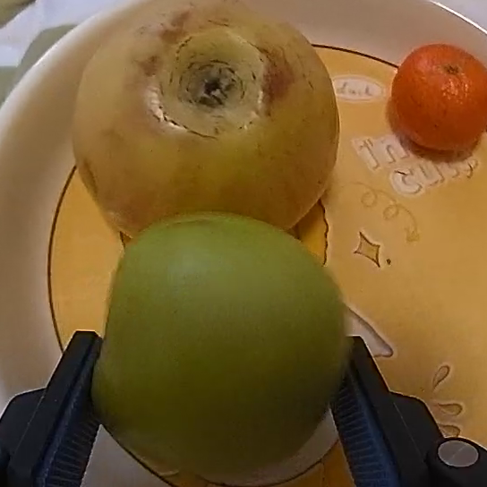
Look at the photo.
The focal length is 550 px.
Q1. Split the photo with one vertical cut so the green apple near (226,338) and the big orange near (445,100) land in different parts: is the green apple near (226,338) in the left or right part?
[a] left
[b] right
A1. [a] left

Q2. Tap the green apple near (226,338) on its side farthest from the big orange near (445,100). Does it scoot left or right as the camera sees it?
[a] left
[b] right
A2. [b] right

